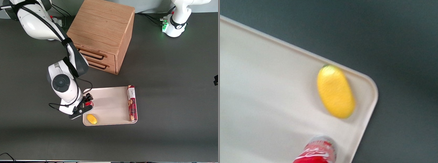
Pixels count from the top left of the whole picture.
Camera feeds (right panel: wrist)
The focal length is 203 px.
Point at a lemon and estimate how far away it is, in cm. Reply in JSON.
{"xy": [335, 91], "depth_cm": 29.2}
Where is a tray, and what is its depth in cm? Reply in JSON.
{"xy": [239, 98], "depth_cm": 33.7}
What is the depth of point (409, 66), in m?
0.338
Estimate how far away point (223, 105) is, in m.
0.338
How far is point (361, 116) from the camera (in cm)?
34.2
